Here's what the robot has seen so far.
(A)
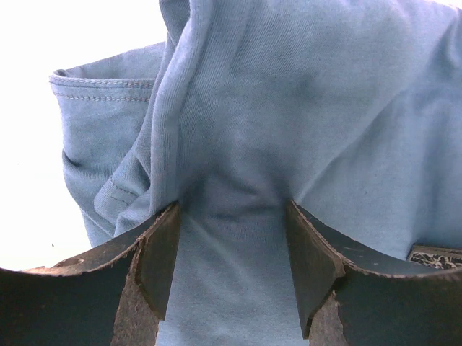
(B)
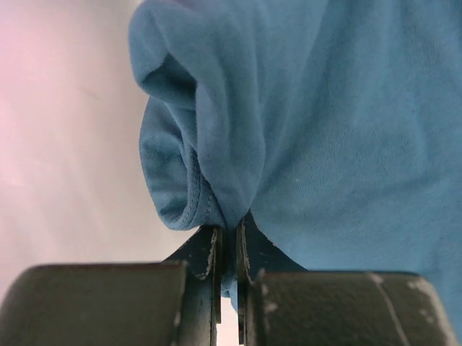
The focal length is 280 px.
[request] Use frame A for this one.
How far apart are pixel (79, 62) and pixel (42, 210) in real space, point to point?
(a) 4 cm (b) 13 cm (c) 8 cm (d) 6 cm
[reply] (c) 8 cm
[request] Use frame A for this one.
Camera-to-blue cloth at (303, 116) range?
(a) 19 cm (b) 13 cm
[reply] (b) 13 cm
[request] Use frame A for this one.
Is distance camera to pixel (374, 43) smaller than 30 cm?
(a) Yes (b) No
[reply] (a) Yes
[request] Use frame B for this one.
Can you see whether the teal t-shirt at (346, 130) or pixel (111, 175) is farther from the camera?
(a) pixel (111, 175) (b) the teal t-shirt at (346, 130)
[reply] (a) pixel (111, 175)
